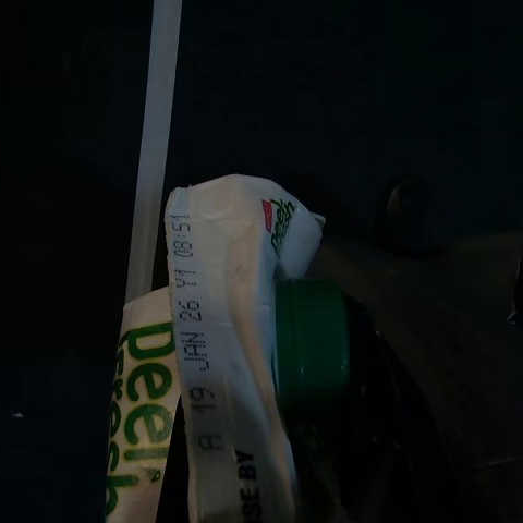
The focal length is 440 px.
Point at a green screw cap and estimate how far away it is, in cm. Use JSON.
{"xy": [309, 307], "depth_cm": 7.9}
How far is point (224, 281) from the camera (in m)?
0.075
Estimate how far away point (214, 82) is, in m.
0.548
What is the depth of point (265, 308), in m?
0.079
